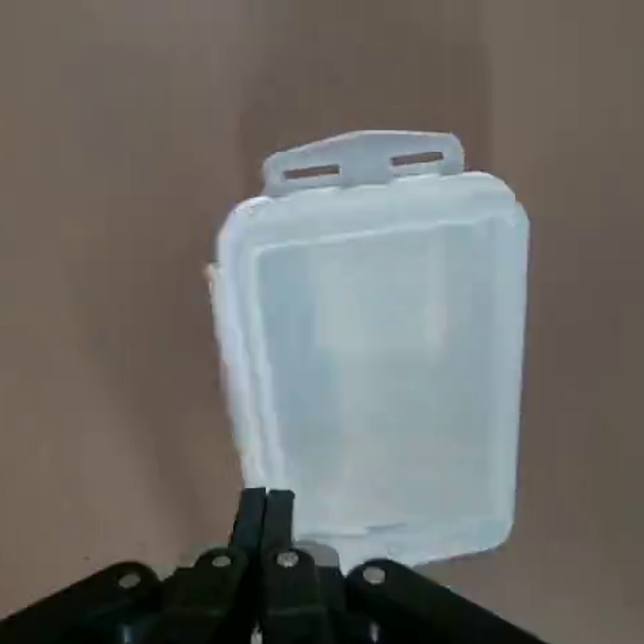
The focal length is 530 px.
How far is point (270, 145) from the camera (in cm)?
35.6
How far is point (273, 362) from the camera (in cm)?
28.4
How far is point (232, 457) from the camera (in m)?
0.453
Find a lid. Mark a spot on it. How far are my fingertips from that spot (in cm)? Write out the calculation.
Where the fingertips would meet: at (271, 511), depth ≈ 15.6 cm
Lid: at (369, 278), depth ≈ 27.0 cm
Ahead = object depth - fingertip depth = 27.0 - 15.6 = 11.4 cm
Right of the fingertips ≈ 4.4 cm
Down from the fingertips ≈ -8.0 cm
Straight-line distance = √(ahead² + right² + down²) = √(11.4² + 4.4² + (-8.0)²) = 14.6 cm
